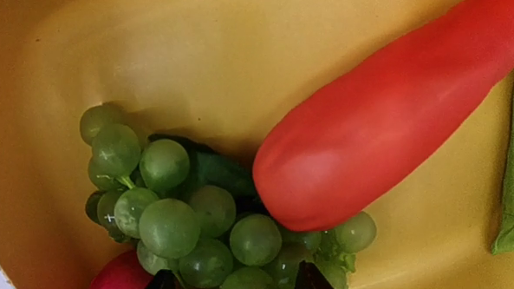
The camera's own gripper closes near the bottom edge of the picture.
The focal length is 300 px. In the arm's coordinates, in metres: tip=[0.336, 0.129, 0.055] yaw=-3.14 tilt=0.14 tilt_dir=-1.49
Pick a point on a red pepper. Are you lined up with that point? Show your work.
Red pepper: at (361, 134)
Spot straight below the gripper: (232, 282)
Gap right in the image ≈ 0.036 m
Gap up in the image ≈ 0.052 m
Image right, in the arm's axes = (cos(yaw), sin(yaw)) = (cos(-3.14), sin(-3.14)) = (-1.000, -0.002)
Image up, in the arm's axes = (-sin(yaw), cos(yaw)) = (0.002, -1.000)
Move = gap right × image right + gap up × image up = 0.036 × (-1.000, -0.002) + 0.052 × (0.002, -1.000) = (-0.036, -0.052) m
Target = tip + move = (0.336, 0.129) + (-0.036, -0.052) = (0.300, 0.077) m
Distance to move = √((-0.036)² + (-0.052)²) = 0.063 m
Lined up (within 0.02 m)? 0.063 ≥ 0.02, so no
